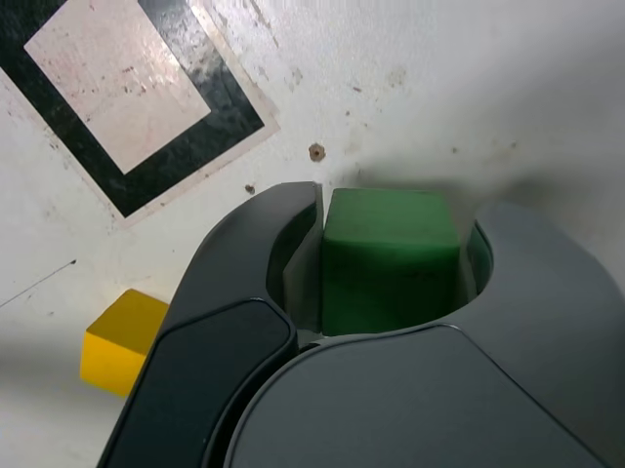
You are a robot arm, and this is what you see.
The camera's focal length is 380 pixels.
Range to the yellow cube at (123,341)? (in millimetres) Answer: It's roughly 203 millimetres from the lens.
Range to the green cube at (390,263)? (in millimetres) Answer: It's roughly 106 millimetres from the lens.
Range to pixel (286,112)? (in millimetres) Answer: It's roughly 169 millimetres from the lens.
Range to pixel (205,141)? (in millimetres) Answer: It's roughly 182 millimetres from the lens.
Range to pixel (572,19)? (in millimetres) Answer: It's roughly 136 millimetres from the lens.
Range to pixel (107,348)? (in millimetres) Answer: It's roughly 203 millimetres from the lens.
